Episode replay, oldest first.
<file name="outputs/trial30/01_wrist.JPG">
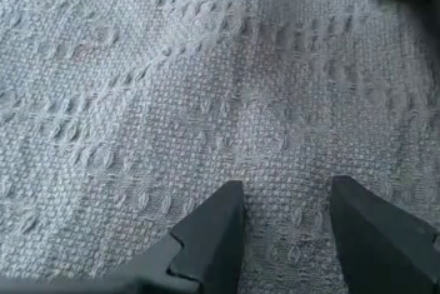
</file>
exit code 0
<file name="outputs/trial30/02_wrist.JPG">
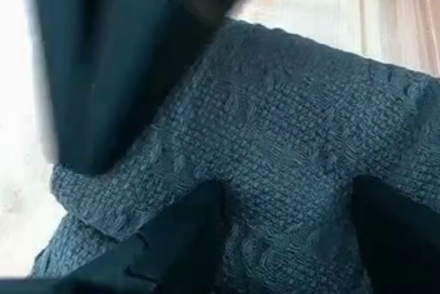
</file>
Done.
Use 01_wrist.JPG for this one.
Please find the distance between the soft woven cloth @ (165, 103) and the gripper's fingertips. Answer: approx. 4.5 centimetres
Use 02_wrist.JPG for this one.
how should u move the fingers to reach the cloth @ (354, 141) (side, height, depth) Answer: right by 1.4 centimetres, then up by 1.9 centimetres, then back by 0.2 centimetres
